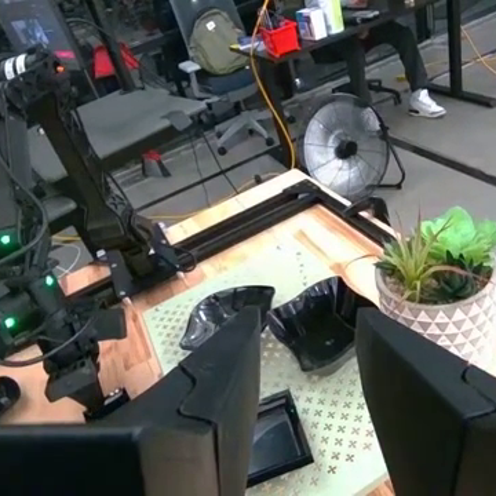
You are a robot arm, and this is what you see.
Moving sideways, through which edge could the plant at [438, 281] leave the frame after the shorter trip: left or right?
Right
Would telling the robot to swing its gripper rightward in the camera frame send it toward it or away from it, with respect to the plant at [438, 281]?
Toward it
